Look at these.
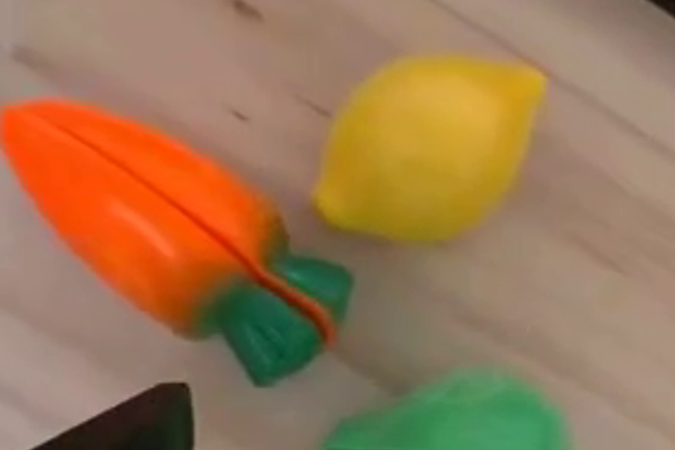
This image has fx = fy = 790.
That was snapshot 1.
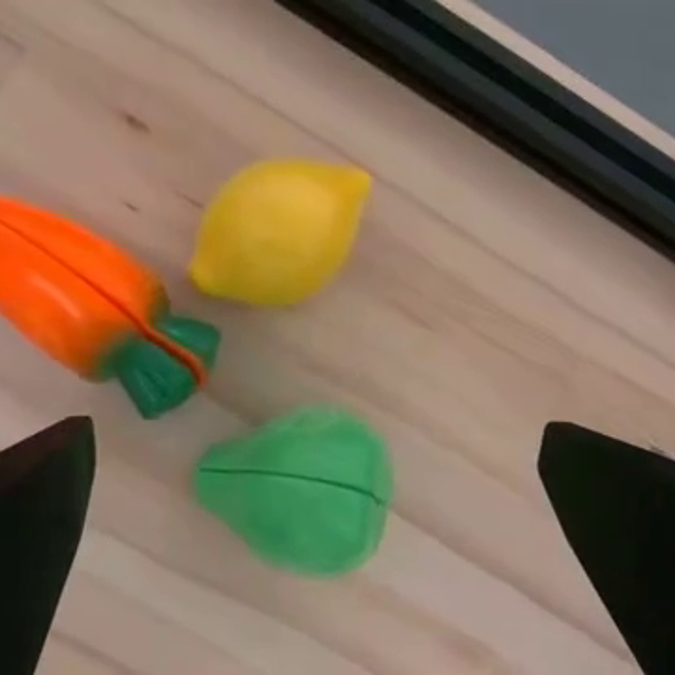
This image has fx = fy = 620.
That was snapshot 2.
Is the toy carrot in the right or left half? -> Left
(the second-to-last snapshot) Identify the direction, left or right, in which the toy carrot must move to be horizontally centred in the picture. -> Right
